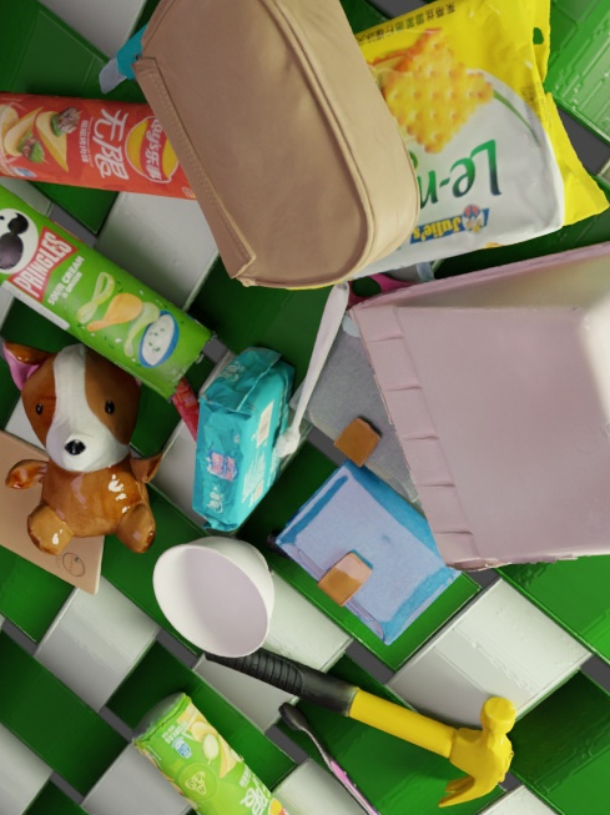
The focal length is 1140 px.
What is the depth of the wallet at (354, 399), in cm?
89.1
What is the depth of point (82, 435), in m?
0.938
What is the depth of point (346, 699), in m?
1.032
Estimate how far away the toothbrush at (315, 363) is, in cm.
87.8
